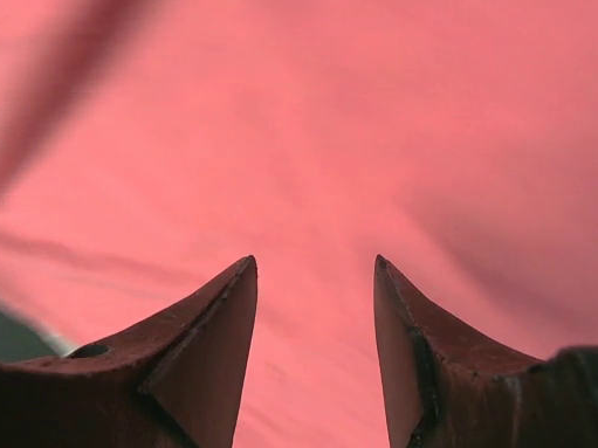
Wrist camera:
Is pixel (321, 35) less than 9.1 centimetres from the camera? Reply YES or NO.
NO
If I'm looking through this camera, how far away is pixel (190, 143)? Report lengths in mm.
Maybe 242 millimetres.
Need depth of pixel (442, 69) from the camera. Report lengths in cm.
Roughly 18 centimetres from the viewpoint.
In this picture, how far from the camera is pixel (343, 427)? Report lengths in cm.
That's 27 centimetres.
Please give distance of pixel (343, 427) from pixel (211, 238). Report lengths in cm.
The distance is about 13 centimetres.
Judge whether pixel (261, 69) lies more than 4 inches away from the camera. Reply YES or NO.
YES
